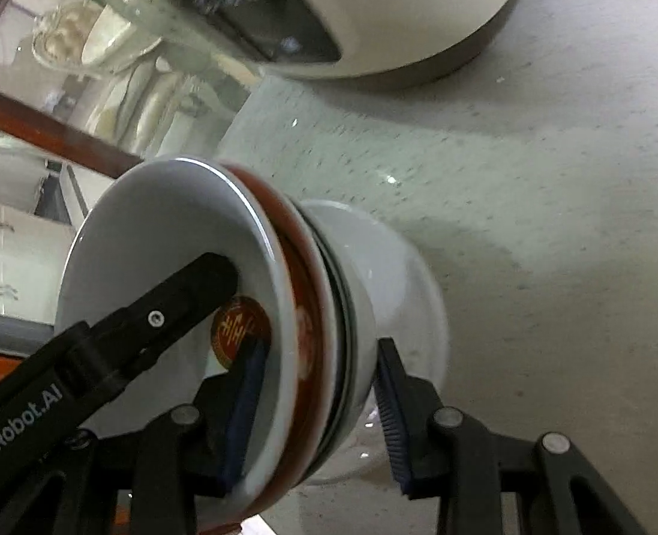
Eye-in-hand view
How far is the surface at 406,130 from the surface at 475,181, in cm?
~5.0 cm.

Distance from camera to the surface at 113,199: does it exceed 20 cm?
No.

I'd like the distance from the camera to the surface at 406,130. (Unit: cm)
~18.8 cm.

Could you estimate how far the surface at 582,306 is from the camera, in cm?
~12.7 cm.

